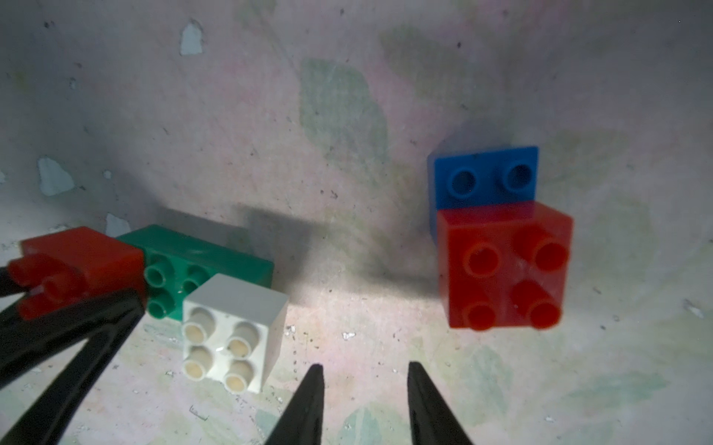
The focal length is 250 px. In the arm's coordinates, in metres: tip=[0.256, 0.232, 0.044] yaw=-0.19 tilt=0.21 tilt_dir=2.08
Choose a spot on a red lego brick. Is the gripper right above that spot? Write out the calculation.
Red lego brick: at (503, 244)
Spot straight below the gripper: (368, 316)
Offset right in the picture ≈ 0.040 m
Offset up in the picture ≈ 0.052 m
Picture right, in the arm's axes = (cos(yaw), sin(yaw)) = (cos(-0.19), sin(-0.19)) = (0.982, -0.189)
Picture up, in the arm's axes = (-sin(yaw), cos(yaw)) = (0.189, 0.982)
Move = offset right × picture right + offset up × picture up = 0.040 × (0.982, -0.189) + 0.052 × (0.189, 0.982) = (0.049, 0.044) m
Target = tip + move = (0.256, 0.232) + (0.049, 0.044) = (0.305, 0.276) m
Length of the move = √(0.049² + 0.044²) = 0.066 m
Lined up (within 0.02 m)? 0.066 ≥ 0.02, so no
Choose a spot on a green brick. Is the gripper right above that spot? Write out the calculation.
Green brick: at (181, 258)
Spot straight below the gripper: (368, 316)
Offset right in the picture ≈ -0.079 m
Offset up in the picture ≈ 0.033 m
Picture right, in the arm's axes = (cos(yaw), sin(yaw)) = (cos(-0.19), sin(-0.19)) = (0.982, -0.189)
Picture up, in the arm's axes = (-sin(yaw), cos(yaw)) = (0.189, 0.982)
Move = offset right × picture right + offset up × picture up = -0.079 × (0.982, -0.189) + 0.033 × (0.189, 0.982) = (-0.071, 0.047) m
Target = tip + move = (0.256, 0.232) + (-0.071, 0.047) = (0.185, 0.279) m
Length of the move = √((-0.071)² + 0.047²) = 0.085 m
Lined up (within 0.02 m)? 0.085 ≥ 0.02, so no
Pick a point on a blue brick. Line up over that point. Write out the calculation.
Blue brick: at (484, 178)
Spot straight below the gripper: (368, 316)
Offset right in the picture ≈ 0.038 m
Offset up in the picture ≈ 0.066 m
Picture right, in the arm's axes = (cos(yaw), sin(yaw)) = (cos(-0.19), sin(-0.19)) = (0.982, -0.189)
Picture up, in the arm's axes = (-sin(yaw), cos(yaw)) = (0.189, 0.982)
Move = offset right × picture right + offset up × picture up = 0.038 × (0.982, -0.189) + 0.066 × (0.189, 0.982) = (0.050, 0.058) m
Target = tip + move = (0.256, 0.232) + (0.050, 0.058) = (0.306, 0.290) m
Length of the move = √(0.050² + 0.058²) = 0.077 m
Lined up already (within 0.02 m)? 0.077 ≥ 0.02, so no
